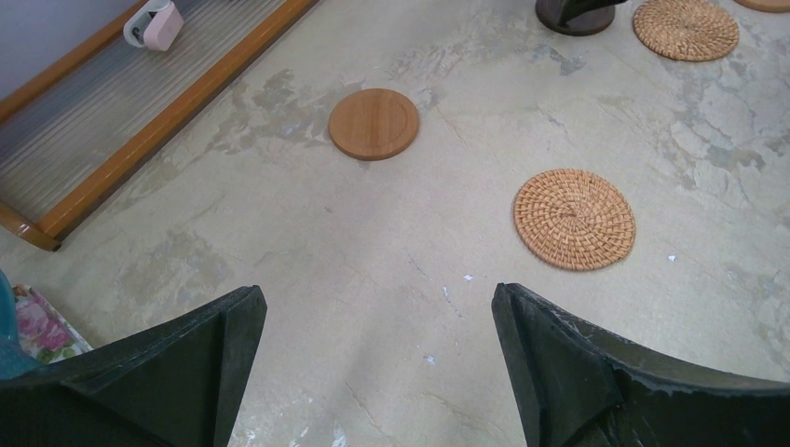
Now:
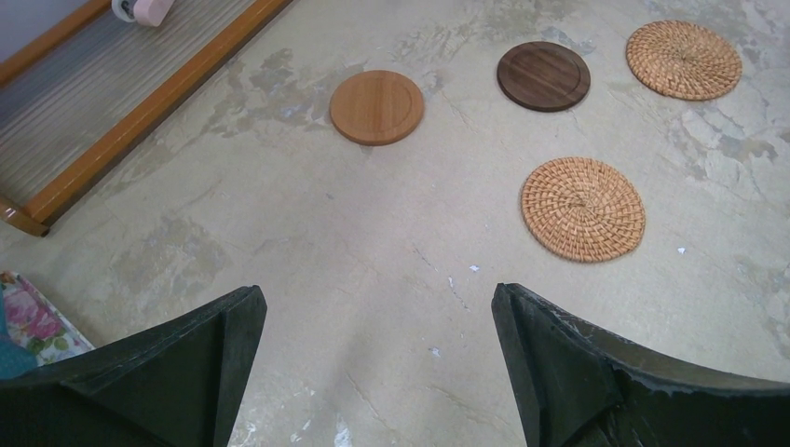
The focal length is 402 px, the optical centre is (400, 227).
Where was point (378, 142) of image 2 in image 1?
[375, 156]
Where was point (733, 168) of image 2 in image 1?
[722, 177]
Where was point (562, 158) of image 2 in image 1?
[553, 170]
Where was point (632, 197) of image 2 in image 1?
[622, 207]
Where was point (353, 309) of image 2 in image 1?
[350, 318]
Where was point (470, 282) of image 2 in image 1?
[465, 291]
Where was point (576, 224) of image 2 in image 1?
[567, 234]
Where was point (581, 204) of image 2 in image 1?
[572, 214]
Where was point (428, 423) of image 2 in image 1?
[423, 429]
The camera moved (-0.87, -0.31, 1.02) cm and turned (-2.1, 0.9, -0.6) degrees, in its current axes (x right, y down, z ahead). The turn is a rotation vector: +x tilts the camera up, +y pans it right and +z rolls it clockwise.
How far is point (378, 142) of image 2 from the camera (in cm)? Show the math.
In image 1: (375, 156)
Lens distortion: small
Corrected for the turn = (375, 156) rotated by (2.1, -0.9, 0.6) degrees = (369, 140)
Parallax in x = 369 - 378 = -9 px, too small to triangulate
Depth ~ 36.6 cm
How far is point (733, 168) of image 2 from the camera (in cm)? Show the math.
In image 1: (722, 177)
Lens distortion: small
Corrected for the turn = (722, 177) rotated by (2.1, -0.9, 0.6) degrees = (714, 166)
Parallax in x = 714 - 733 = -19 px
Pixels from centre = 714 - 400 = 314 px
Depth = (focal length * move right - pixels from centre * move ahead) / parallax = (402 * (-0.87) - 314 * 1.02) / (-19) = (-349.74 - 320.28) / (-19) = -670.02 / (-19) = 35.3 cm
